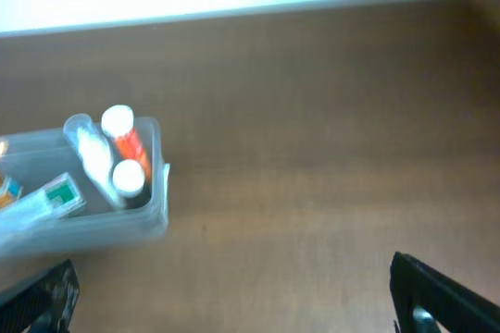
Give me the depth of the container at x=40, y=157.
Options: 1.55 m | 0.81 m | 0.42 m
Answer:
0.42 m
State the lateral offset of the bottle at x=132, y=186 with respect to the gripper tips.
Options: 0.10 m right | 0.10 m left
Answer:
0.10 m left
How far in front of the tool tip does the bottle at x=132, y=186 sit along the approach axis, ignoring sideways offset?
Options: 0.21 m | 0.14 m
Answer:
0.21 m
Need to know: does aligning with the container at x=40, y=157 require a leftward move of the jaws?
Options: No | Yes
Answer:
Yes
